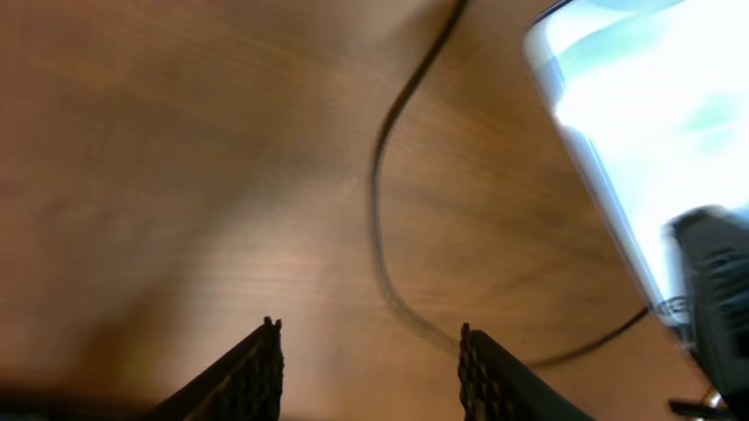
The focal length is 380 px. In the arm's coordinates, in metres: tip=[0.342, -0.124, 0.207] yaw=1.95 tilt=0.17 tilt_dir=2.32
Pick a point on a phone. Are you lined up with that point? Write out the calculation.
Phone: pixel (638, 62)
Where the gripper would land: (330, 147)
Offset right in the picture: about 0.111 m
Offset up in the picture: about 0.066 m
Picture right, in the arm's axes = (cos(yaw), sin(yaw)) = (cos(1.95), sin(1.95)) = (-0.370, 0.929)
Picture up, in the arm's axes = (-sin(yaw), cos(yaw)) = (-0.929, -0.370)
Move = offset right * picture right + offset up * picture up = 0.111 * (-0.370, 0.929) + 0.066 * (-0.929, -0.370) = (-0.102, 0.079) m
Goal = tip + move = (0.342, -0.124) + (-0.102, 0.079) = (0.240, -0.045) m
Length of the move = sqrt((-0.102)^2 + 0.079^2) = 0.129 m
Lined up (within 0.02 m)? 0.129 >= 0.02, so no
